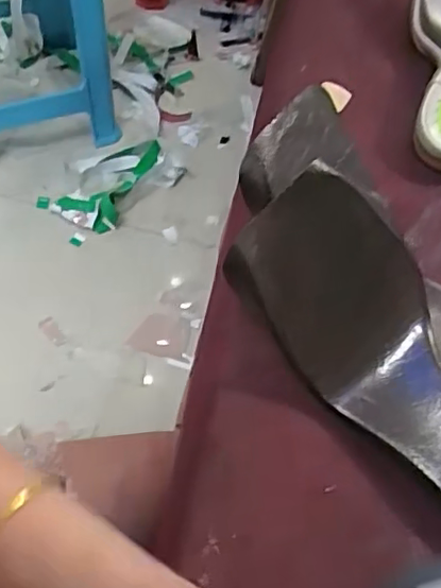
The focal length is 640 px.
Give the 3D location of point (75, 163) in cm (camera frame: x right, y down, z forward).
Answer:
(-30.9, -27.5, 133.8)

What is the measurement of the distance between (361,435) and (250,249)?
0.114 m

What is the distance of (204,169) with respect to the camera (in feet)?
4.704

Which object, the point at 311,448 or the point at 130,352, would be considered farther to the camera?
the point at 130,352

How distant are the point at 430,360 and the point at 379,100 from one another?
0.254 meters

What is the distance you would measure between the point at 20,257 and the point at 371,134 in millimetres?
891

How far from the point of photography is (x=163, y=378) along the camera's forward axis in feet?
3.604

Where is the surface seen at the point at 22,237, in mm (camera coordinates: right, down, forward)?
(-397, -114, 1241)

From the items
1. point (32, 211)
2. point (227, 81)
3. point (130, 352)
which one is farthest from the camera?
point (227, 81)

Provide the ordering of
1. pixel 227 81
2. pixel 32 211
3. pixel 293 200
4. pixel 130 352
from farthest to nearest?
pixel 227 81 > pixel 32 211 > pixel 130 352 > pixel 293 200

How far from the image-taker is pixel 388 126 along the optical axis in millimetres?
509

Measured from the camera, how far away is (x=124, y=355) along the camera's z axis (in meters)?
1.120

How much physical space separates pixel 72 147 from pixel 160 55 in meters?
0.369

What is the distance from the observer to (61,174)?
4.356 ft

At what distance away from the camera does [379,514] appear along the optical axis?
0.324 meters

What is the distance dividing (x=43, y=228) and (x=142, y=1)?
772 millimetres

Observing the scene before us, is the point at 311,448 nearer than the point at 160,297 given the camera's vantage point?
Yes

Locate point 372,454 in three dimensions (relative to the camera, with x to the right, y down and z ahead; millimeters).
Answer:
(77, 84, 339)

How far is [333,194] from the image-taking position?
324mm

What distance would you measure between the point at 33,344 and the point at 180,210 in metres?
0.486

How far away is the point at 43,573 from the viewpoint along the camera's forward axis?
0.684 ft

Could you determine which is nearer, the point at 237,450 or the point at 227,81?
the point at 237,450

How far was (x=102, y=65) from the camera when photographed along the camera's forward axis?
1.273 m
